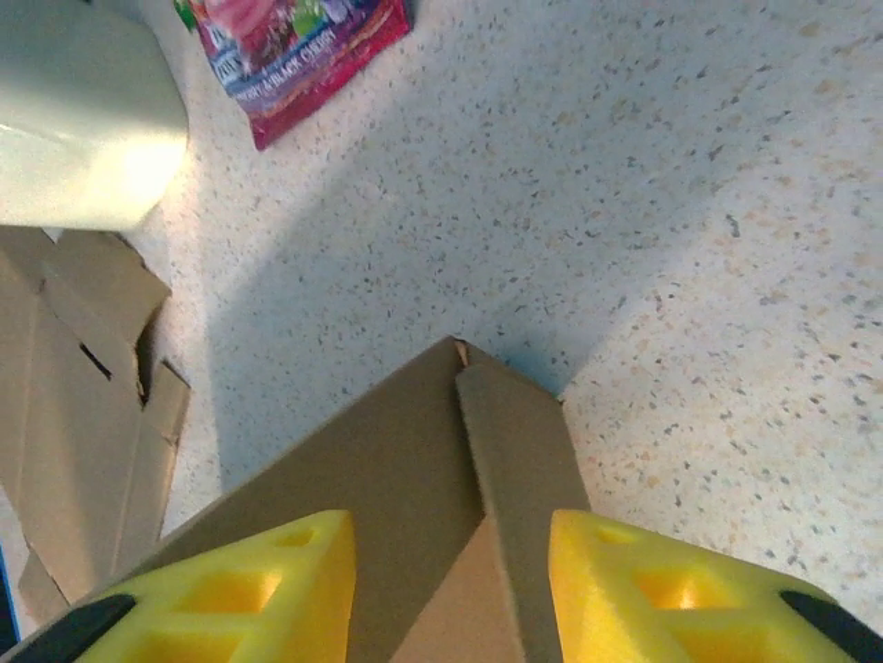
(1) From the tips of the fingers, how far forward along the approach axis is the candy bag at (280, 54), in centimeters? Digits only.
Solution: 21.2
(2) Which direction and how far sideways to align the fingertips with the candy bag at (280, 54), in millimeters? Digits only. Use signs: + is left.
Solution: 78
